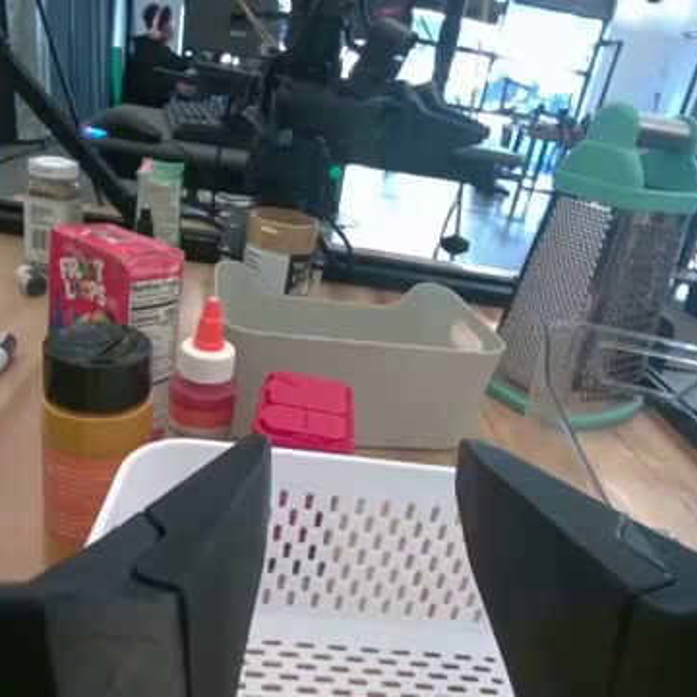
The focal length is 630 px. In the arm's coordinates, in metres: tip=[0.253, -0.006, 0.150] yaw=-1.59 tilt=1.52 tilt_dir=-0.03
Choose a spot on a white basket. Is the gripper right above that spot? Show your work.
White basket: pixel (368, 628)
Going straight down, the gripper lands: below the image
Offset right in the image: about 0.042 m
Offset up in the image: about 0.120 m
Image right, in the arm's axes = (cos(yaw), sin(yaw)) = (cos(-1.59), sin(-1.59)) = (-0.019, -1.000)
Image up, in the arm's axes = (-sin(yaw), cos(yaw)) = (1.000, -0.019)
Move = offset right * image right + offset up * image up = 0.042 * (-0.019, -1.000) + 0.120 * (1.000, -0.019) = (0.119, -0.044) m
Target = tip + move = (0.253, -0.006) + (0.119, -0.044) = (0.372, -0.050) m
Length of the move = sqrt(0.119^2 + (-0.044)^2) = 0.127 m
Lined up (within 0.02 m)? 0.127 >= 0.02, so no
